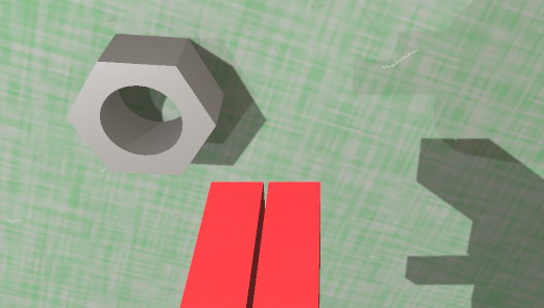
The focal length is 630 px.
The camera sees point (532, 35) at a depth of sixteen centimetres.
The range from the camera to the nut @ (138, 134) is eighteen centimetres.
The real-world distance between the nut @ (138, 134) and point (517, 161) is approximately eleven centimetres.
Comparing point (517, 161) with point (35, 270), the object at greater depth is point (35, 270).
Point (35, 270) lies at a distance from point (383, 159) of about twelve centimetres.
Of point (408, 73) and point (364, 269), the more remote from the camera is point (364, 269).
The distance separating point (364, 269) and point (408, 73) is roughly seven centimetres.
